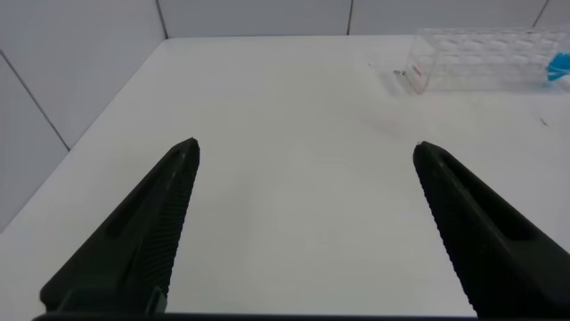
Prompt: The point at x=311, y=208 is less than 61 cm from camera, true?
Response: yes

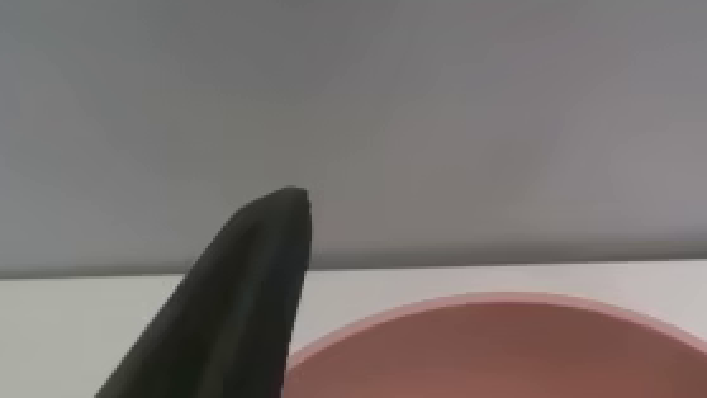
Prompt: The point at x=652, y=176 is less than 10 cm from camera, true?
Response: no

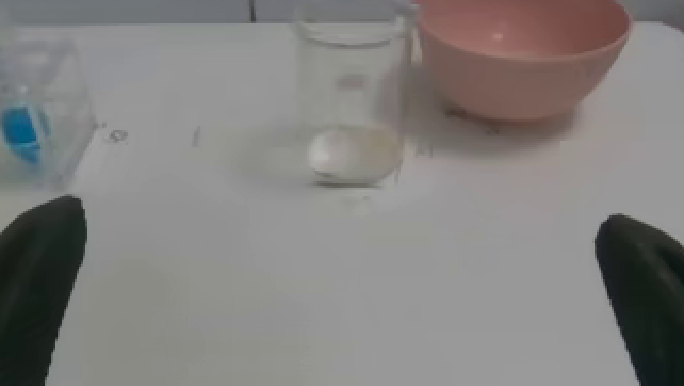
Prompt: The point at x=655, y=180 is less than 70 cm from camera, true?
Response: yes

